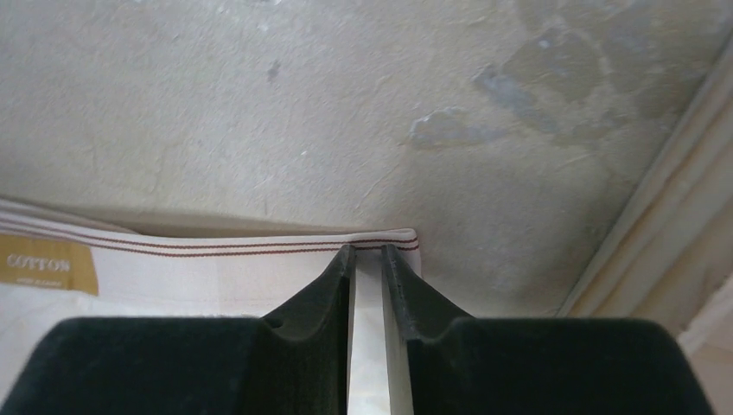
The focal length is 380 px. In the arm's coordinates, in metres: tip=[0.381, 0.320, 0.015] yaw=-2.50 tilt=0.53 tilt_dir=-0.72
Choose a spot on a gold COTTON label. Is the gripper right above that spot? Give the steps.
Gold COTTON label: pixel (49, 264)
Going straight down, the gripper lands at: (370, 247)
Error right in the image ~ -0.151 m
Error up in the image ~ -0.016 m
Image right, in the arm's axes = (cos(yaw), sin(yaw)) = (cos(-2.50), sin(-2.50)) = (-0.801, -0.598)
Image up, in the arm's axes = (-sin(yaw), cos(yaw)) = (0.598, -0.801)
Move = error right * image right + error up * image up = -0.151 * (-0.801, -0.598) + (-0.016) * (0.598, -0.801) = (0.111, 0.103) m
Goal = tip + move = (0.381, 0.320) + (0.111, 0.103) = (0.492, 0.423) m
Length of the move = sqrt(0.111**2 + 0.103**2) = 0.151 m
Lined up (within 0.02 m)? 0.151 >= 0.02, so no
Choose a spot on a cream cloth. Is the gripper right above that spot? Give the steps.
Cream cloth: pixel (163, 276)
Going straight down, the gripper lands at: (370, 247)
Error right in the image ~ -0.096 m
Error up in the image ~ -0.021 m
Image right, in the arm's axes = (cos(yaw), sin(yaw)) = (cos(-2.50), sin(-2.50)) = (-0.801, -0.598)
Image up, in the arm's axes = (-sin(yaw), cos(yaw)) = (0.598, -0.801)
Move = error right * image right + error up * image up = -0.096 * (-0.801, -0.598) + (-0.021) * (0.598, -0.801) = (0.064, 0.074) m
Goal = tip + move = (0.381, 0.320) + (0.064, 0.074) = (0.445, 0.394) m
Length of the move = sqrt(0.064**2 + 0.074**2) = 0.098 m
Lined up (within 0.02 m)? 0.098 >= 0.02, so no
